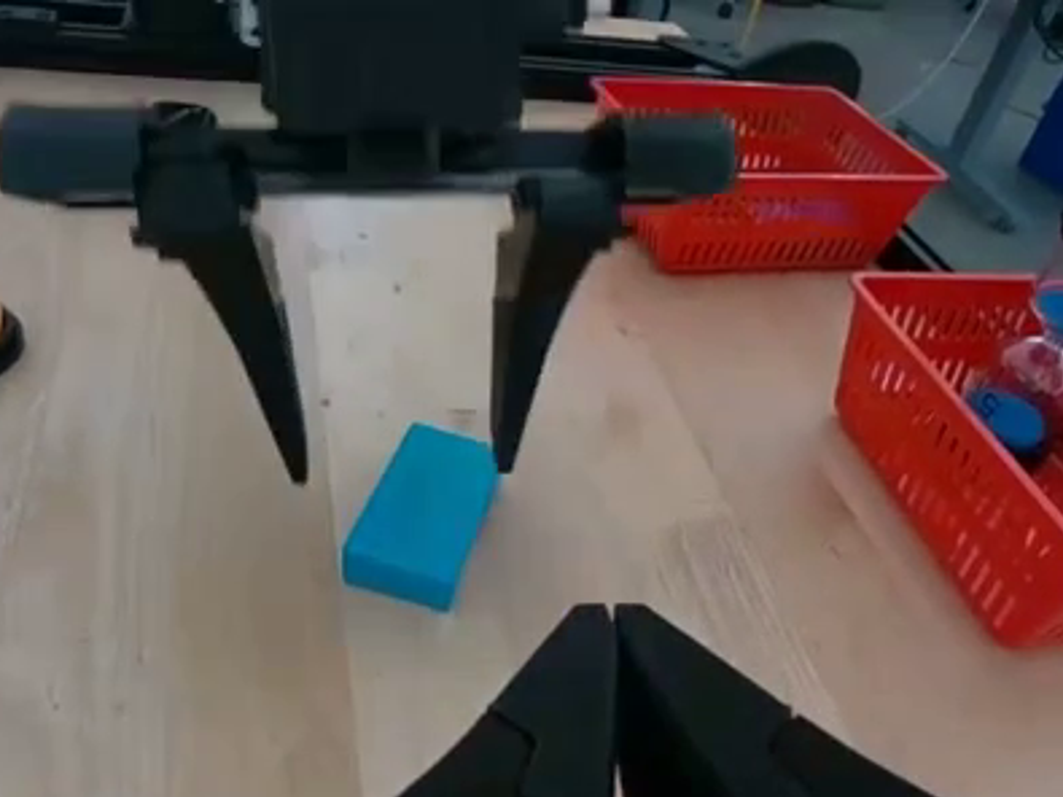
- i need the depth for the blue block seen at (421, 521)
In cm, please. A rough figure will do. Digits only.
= 27
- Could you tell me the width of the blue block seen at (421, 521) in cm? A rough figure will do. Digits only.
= 3
